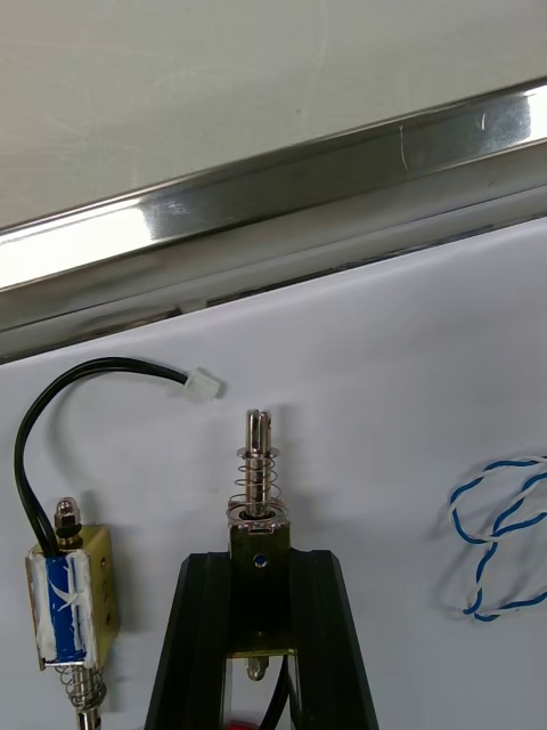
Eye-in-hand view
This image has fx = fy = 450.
### Next, the distance between the surface at <353, 317> and the surface at <438, 481>. Answer in cm.
4.9

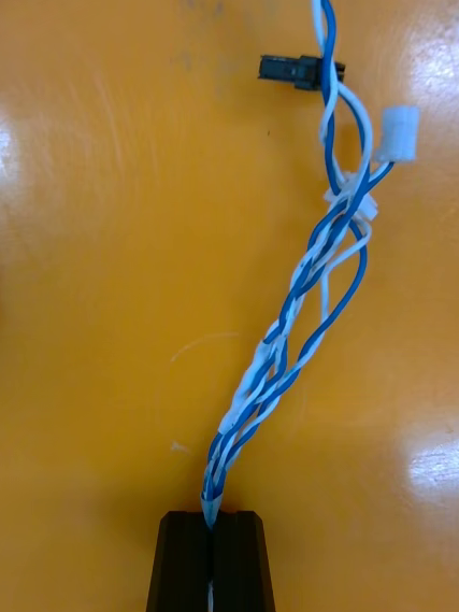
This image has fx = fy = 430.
### Next, the distance between the surface at <101, 586> and the surface at <263, 99>. Answer in cm.
12.0

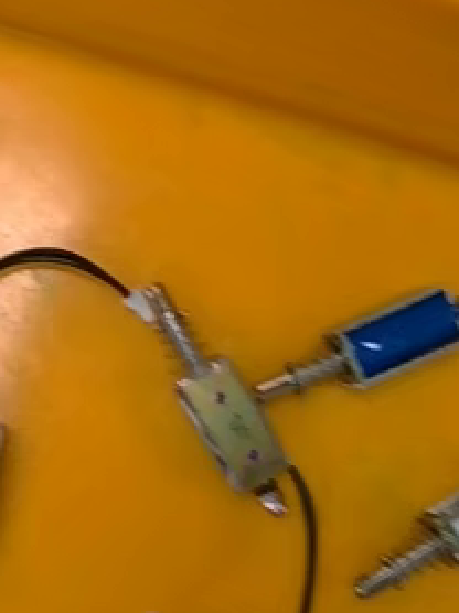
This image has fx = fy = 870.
### Next, the distance between the surface at <140, 89> and the surface at <199, 76>. Answer in cm.
1.5

